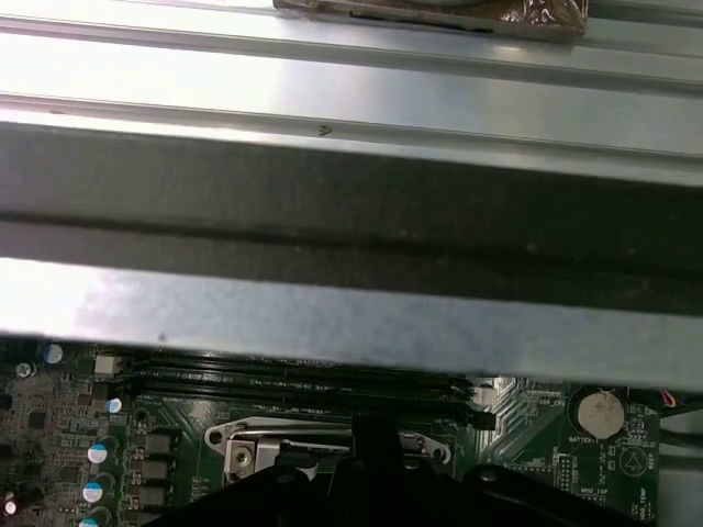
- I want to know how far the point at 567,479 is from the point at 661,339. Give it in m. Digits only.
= 0.18
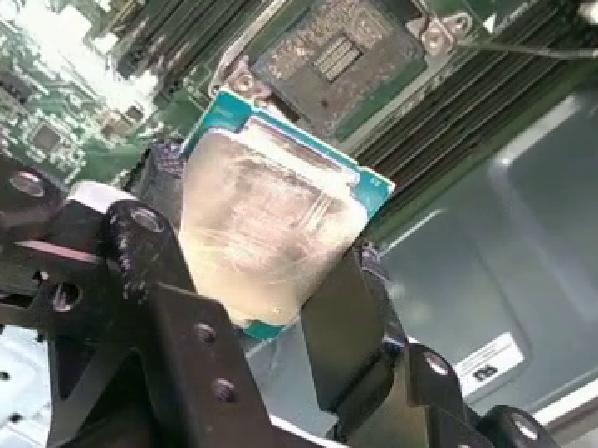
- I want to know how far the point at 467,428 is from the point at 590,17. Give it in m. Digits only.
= 0.23
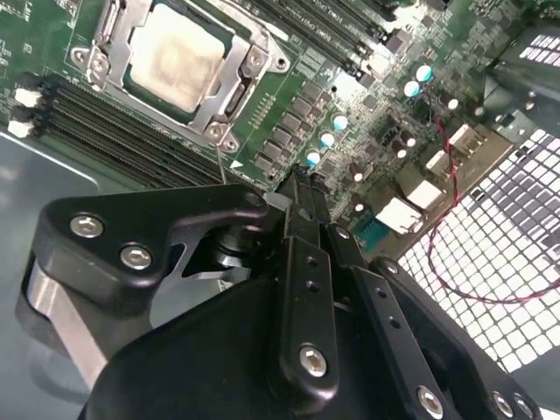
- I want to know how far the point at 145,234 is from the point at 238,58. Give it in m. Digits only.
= 0.13
